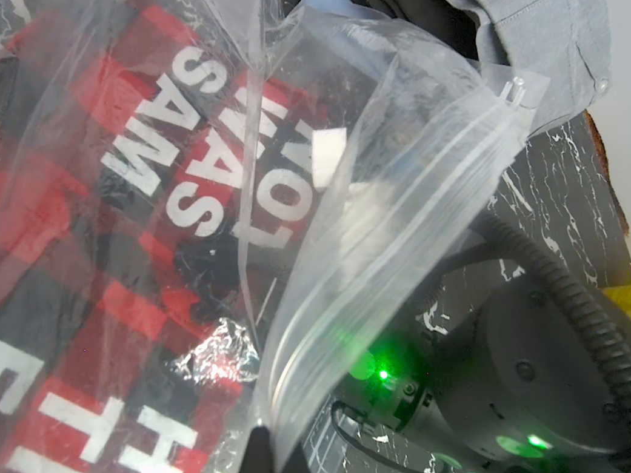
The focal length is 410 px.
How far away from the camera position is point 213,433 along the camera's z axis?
22.4 centimetres

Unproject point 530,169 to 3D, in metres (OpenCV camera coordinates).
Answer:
(0.258, -0.078, 0.518)

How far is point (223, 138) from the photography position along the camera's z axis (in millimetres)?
260

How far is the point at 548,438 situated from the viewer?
0.497 ft

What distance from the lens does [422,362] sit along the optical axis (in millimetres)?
205

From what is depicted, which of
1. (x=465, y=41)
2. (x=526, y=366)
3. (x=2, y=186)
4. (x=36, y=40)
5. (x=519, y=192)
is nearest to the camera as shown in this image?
(x=526, y=366)

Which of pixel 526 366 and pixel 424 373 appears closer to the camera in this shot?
pixel 526 366

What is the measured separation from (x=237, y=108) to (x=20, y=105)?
0.13 m

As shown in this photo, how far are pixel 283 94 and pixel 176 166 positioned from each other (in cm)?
9.1

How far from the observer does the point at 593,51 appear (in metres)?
0.36

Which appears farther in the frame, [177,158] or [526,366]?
[177,158]

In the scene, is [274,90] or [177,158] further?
[274,90]

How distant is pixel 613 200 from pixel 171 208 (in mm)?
650

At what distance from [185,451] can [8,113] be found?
0.20 m

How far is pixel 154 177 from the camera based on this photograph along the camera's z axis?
0.781ft

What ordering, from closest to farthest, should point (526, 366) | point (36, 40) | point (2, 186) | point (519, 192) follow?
point (526, 366) < point (2, 186) < point (36, 40) < point (519, 192)

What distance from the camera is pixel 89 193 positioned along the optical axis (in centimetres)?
22.0

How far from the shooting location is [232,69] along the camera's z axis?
0.27 m

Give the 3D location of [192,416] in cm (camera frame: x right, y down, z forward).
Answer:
(-6.8, 9.2, 22.1)

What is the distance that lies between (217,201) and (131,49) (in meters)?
0.11

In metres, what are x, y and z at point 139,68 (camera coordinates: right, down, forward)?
(-0.113, -0.101, 0.247)

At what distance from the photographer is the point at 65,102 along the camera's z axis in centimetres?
22.4

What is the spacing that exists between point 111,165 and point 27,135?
1.80 inches
